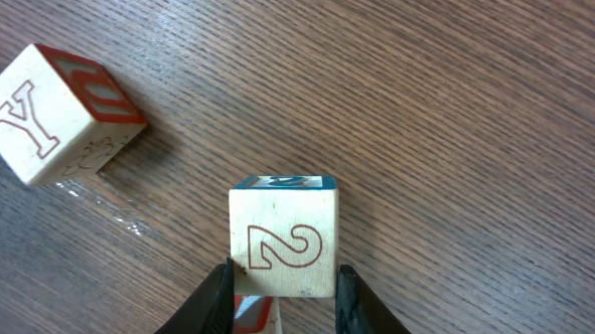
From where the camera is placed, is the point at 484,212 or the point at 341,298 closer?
the point at 341,298

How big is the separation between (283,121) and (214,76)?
0.095ft

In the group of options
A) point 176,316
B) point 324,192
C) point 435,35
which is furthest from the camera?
point 435,35

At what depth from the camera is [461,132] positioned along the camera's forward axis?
110 millimetres

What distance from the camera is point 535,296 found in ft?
0.377

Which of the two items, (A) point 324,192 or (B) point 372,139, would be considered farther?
(B) point 372,139

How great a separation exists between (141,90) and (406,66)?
9.4 cm

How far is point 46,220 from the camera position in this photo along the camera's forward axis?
12.5cm

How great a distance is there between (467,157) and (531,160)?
0.020 metres

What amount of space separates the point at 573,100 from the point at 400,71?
0.182 feet

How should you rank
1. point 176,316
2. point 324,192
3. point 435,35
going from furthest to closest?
point 435,35 → point 324,192 → point 176,316

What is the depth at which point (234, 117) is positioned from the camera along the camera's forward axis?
0.379ft

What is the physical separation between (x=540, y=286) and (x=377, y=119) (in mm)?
80

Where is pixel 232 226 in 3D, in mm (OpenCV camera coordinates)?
(-18, 16, 89)

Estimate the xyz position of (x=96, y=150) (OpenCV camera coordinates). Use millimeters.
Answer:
(-65, -5, 103)

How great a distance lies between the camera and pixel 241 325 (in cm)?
10.1

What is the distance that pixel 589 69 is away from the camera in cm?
10.6

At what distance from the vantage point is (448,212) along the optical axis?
11.4 centimetres

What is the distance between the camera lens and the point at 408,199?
0.375ft

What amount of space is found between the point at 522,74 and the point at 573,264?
66 millimetres

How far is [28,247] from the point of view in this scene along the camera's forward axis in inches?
5.02

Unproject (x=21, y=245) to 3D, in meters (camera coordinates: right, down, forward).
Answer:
(-0.112, 0.032, 0.128)

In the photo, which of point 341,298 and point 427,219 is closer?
point 341,298
